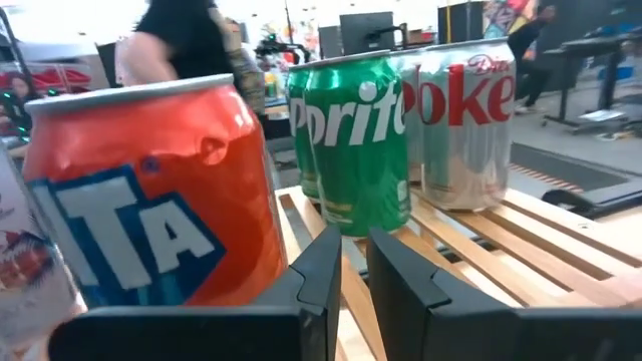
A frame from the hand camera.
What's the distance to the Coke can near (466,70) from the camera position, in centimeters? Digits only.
20.9
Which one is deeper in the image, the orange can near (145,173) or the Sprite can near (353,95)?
Sprite can
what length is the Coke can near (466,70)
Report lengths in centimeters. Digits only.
11.6
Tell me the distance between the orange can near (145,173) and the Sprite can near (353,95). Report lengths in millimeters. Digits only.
132
